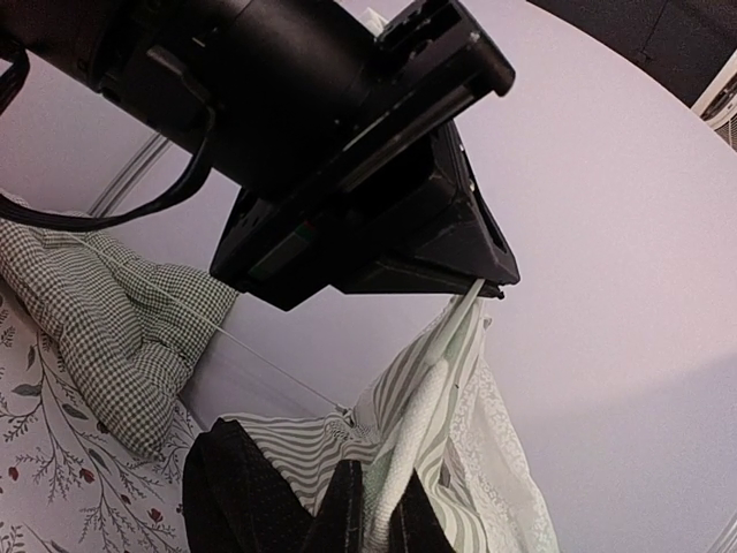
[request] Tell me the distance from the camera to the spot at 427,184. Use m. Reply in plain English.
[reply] 0.082 metres, roughly.
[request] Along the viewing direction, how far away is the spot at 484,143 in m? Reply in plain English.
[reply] 0.556 metres.
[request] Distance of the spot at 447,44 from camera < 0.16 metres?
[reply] Yes
